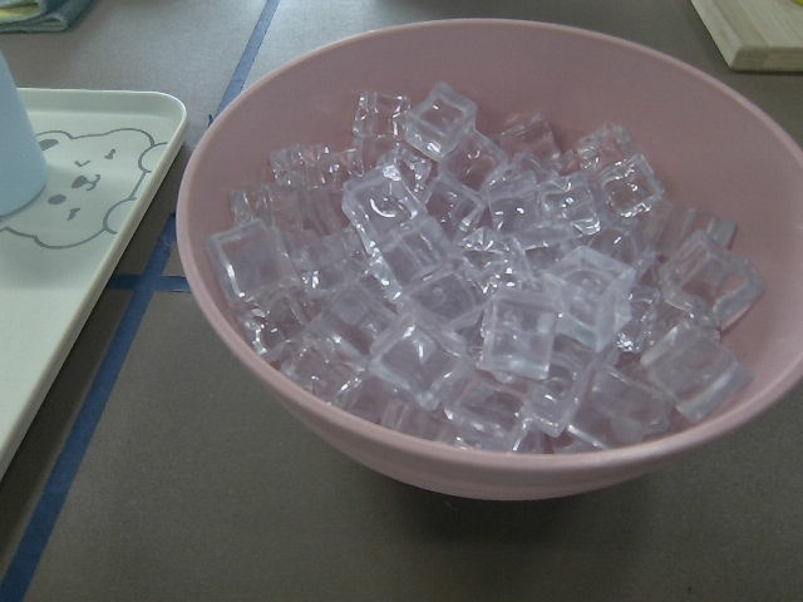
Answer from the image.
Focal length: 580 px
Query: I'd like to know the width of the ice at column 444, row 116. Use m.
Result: roughly 0.032 m
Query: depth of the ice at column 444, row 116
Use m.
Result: roughly 0.251 m
